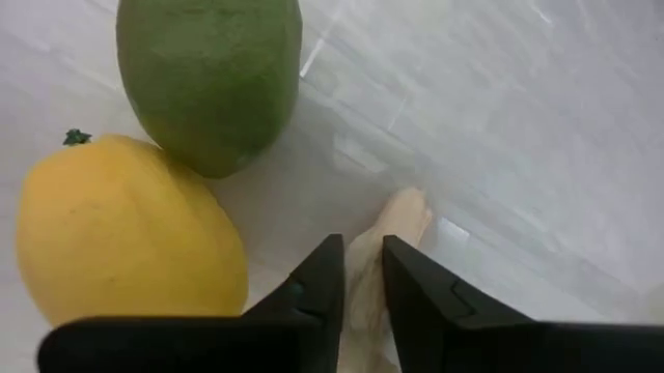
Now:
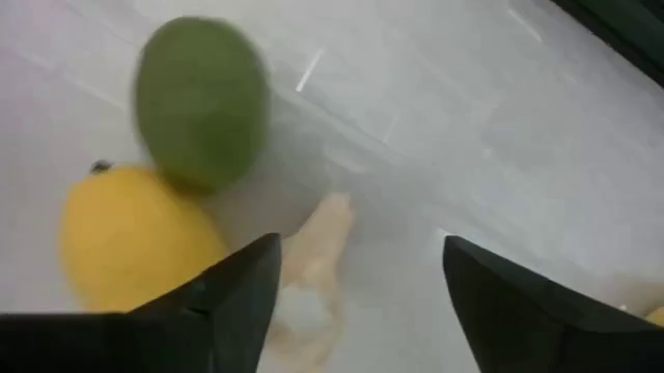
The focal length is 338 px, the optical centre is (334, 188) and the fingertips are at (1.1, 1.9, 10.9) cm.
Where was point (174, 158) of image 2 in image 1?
[175, 124]
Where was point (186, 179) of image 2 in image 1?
[189, 157]
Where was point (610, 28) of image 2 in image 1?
out of view
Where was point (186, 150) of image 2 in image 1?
[192, 113]
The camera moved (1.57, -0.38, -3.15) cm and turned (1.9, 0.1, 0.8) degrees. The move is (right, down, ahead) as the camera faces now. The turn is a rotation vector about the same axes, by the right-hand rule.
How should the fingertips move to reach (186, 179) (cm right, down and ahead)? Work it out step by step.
Match in image 1: (189, 157)
Lens distortion: small
With the camera's turn undone = (189, 157) rotated by (-1.9, -0.1, -0.8) degrees = (188, 170)
Disparity in y = 170 - 179 = -9 px, too small to triangulate
Estimated depth ~ 10.8 cm
Right of the camera = (x - centre x) * depth / focal length = (186 - 334) * 10.8 / 338 = -4.7 cm
Down from the camera = (y - centre y) * depth / focal length = (179 - 188) * 10.8 / 338 = -0.3 cm
Offset = (right, down, depth) - fingertips = (-4.7, -0.3, 10.8) - (1.1, 1.9, 10.9) = (-5.8, -2.2, -0.1) cm
Would the fingertips close on that exact spot? no
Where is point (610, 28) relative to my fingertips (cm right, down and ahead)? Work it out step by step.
Match in image 1: out of view, so can't triangulate
Estimated depth ~ 15.1 cm
Right of the camera ~ 12.5 cm
Down from the camera ~ -7.2 cm
Offset = (right, down, depth) - fingertips = (12.5, -7.2, 15.1) - (1.1, 1.9, 10.9) = (11.4, -9.1, 4.2) cm
Would the fingertips close on that exact spot? no
